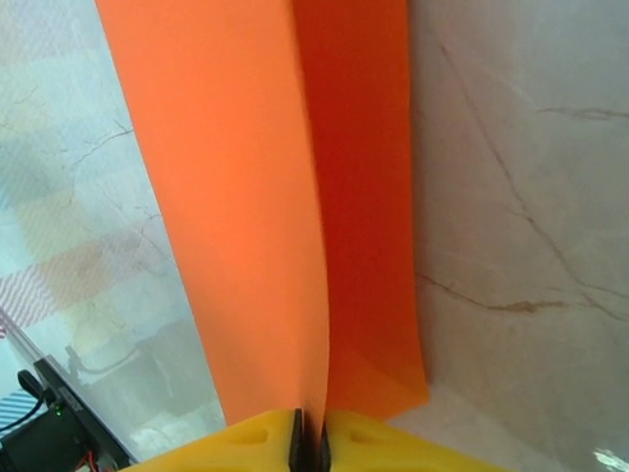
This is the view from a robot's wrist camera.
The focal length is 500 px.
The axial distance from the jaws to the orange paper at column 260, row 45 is 2.1 centimeters.
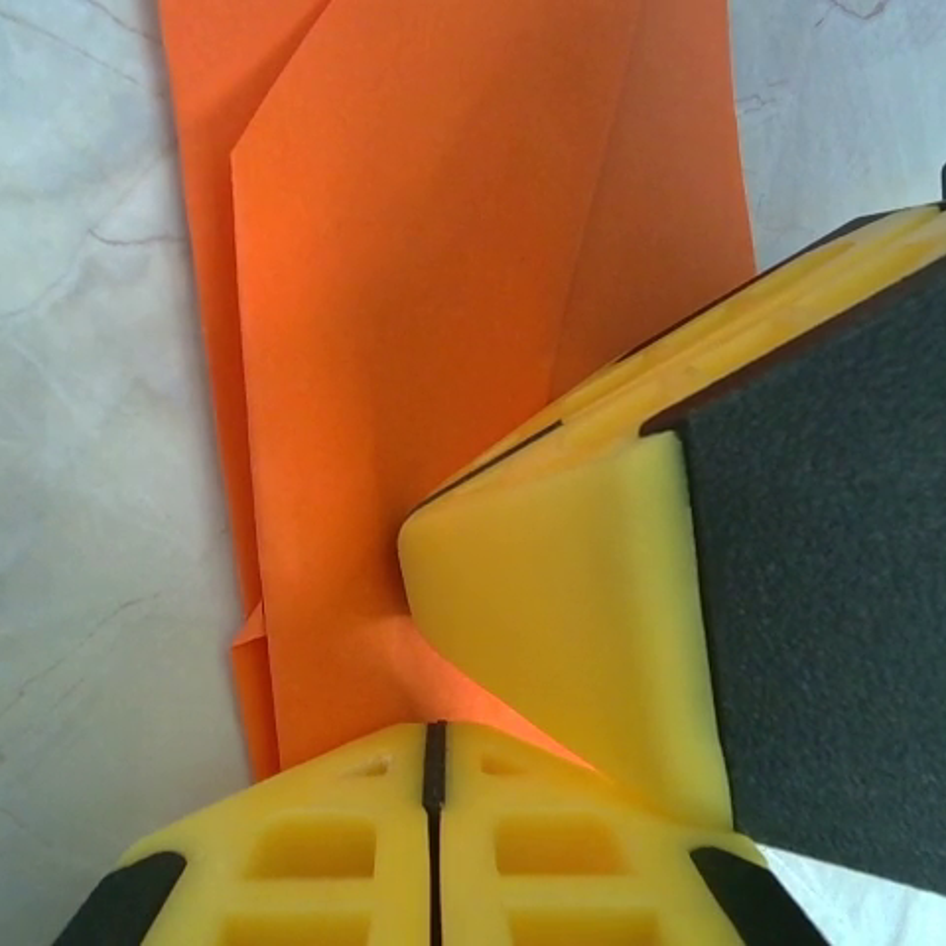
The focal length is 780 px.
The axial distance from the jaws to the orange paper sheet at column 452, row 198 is 3.0 centimeters.
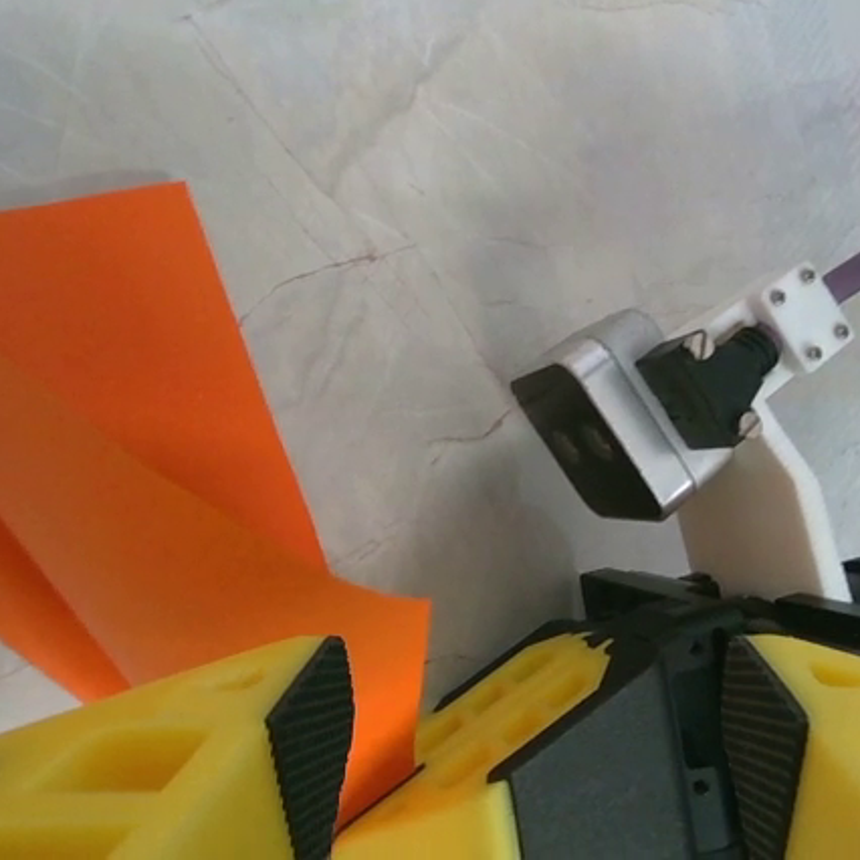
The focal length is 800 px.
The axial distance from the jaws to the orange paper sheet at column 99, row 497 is 3.6 centimeters.
